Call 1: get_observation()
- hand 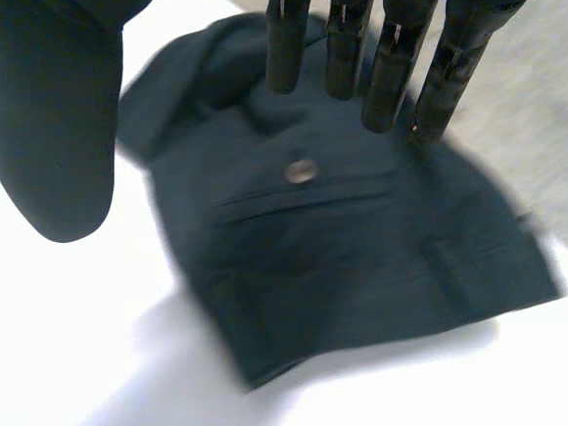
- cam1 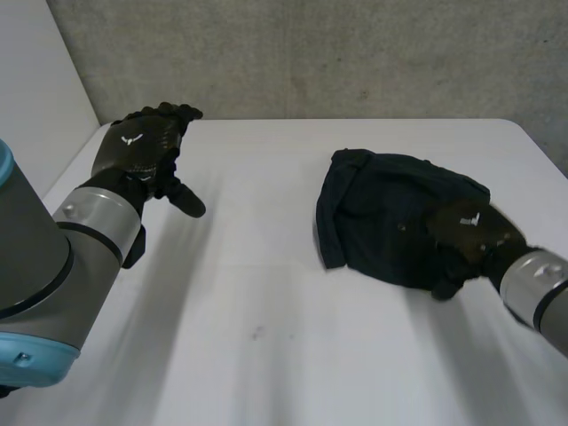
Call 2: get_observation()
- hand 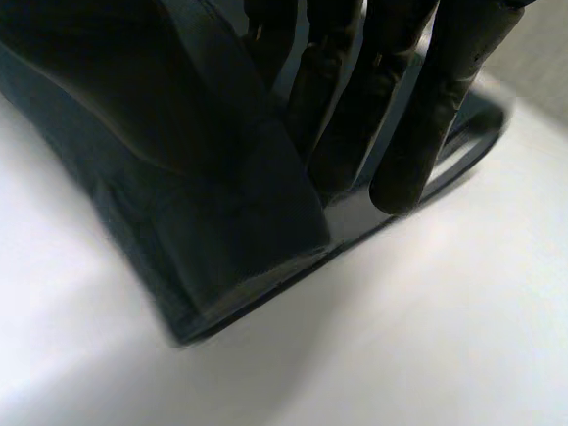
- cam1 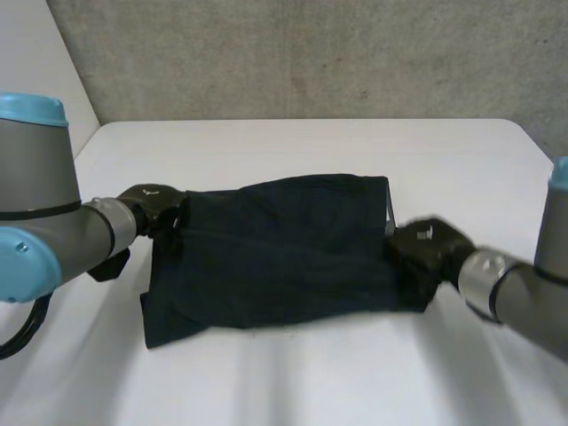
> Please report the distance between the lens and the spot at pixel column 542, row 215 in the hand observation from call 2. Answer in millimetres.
391
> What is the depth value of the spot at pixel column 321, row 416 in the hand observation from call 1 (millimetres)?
324
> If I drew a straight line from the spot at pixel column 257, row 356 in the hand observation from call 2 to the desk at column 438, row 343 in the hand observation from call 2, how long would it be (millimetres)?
138
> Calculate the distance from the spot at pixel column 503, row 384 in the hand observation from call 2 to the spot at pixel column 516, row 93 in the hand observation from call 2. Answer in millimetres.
488
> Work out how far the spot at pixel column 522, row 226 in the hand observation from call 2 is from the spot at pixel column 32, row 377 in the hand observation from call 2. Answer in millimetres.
416
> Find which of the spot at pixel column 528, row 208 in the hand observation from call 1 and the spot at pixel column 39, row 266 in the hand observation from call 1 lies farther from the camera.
spot at pixel column 528, row 208 in the hand observation from call 1
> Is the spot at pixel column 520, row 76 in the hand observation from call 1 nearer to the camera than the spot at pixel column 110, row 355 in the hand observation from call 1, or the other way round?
spot at pixel column 110, row 355 in the hand observation from call 1
